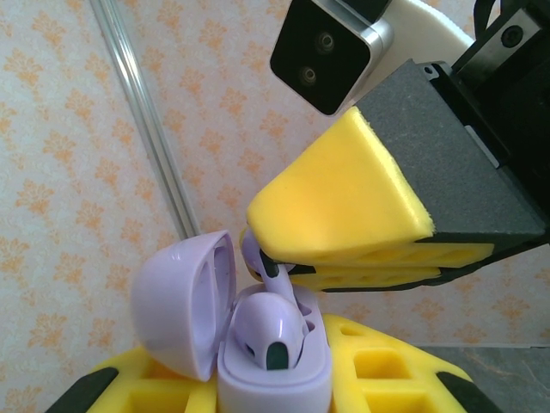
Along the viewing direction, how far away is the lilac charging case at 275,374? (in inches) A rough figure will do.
2
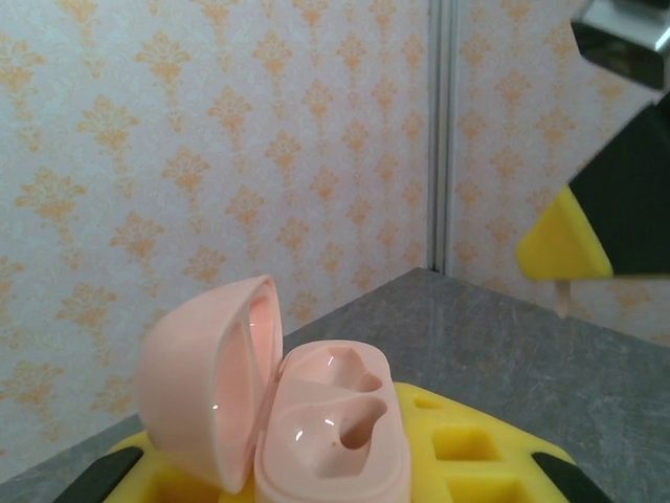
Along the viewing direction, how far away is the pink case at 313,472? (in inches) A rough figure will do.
2
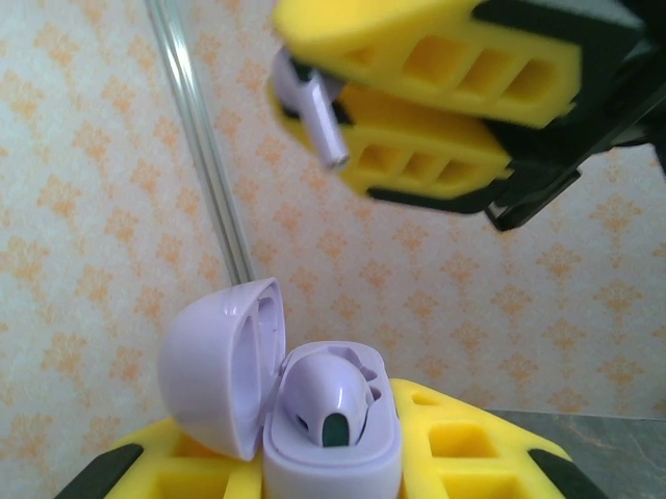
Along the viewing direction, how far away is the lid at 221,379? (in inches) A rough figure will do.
2
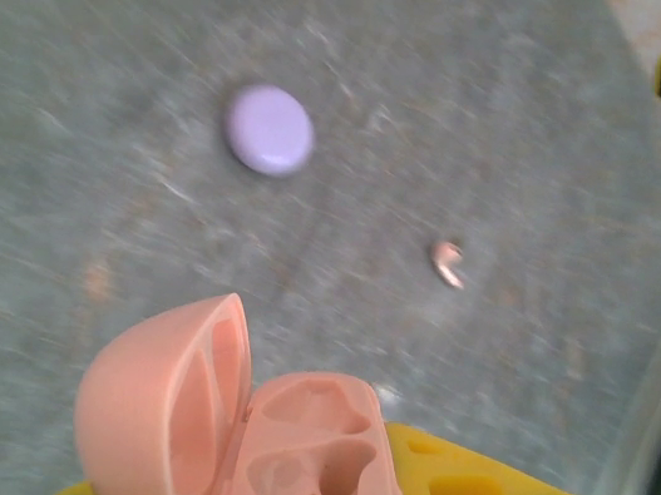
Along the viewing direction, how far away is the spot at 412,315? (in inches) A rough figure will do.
13
